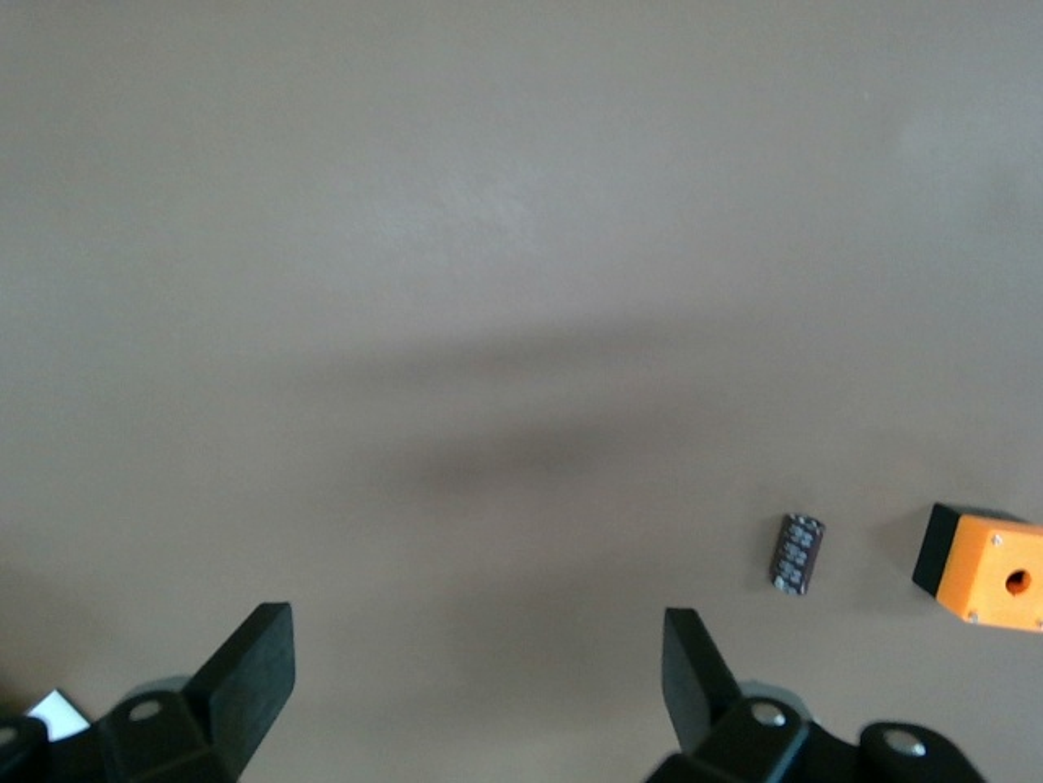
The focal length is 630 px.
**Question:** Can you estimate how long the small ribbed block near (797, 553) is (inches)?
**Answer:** Estimated 2.7 in.

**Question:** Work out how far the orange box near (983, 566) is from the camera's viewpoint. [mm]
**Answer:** Its depth is about 489 mm.

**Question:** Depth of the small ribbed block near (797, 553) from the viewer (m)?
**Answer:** Roughly 0.523 m from the viewpoint.

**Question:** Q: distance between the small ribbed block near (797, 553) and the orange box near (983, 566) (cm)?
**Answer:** approx 13.6 cm

